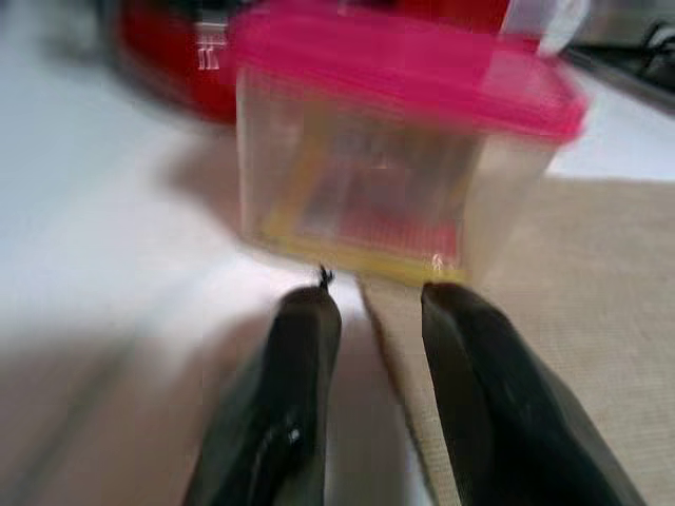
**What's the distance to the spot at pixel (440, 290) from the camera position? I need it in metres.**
0.094 metres

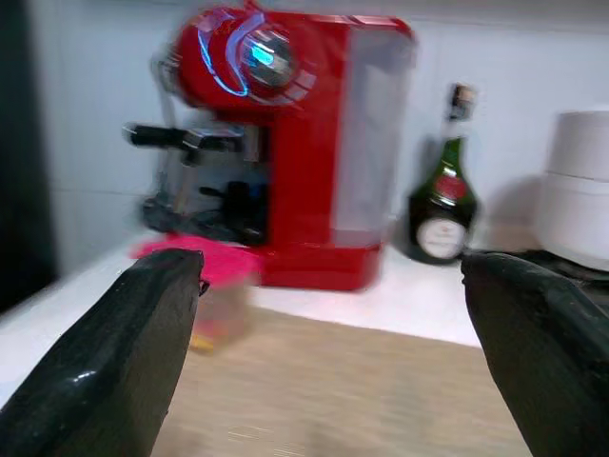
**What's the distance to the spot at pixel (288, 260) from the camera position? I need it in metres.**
0.416 metres

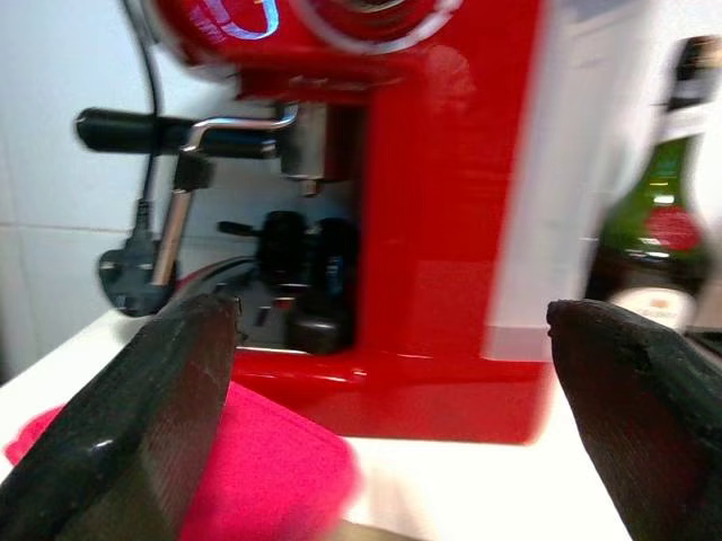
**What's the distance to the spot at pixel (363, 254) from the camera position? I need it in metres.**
0.239 metres

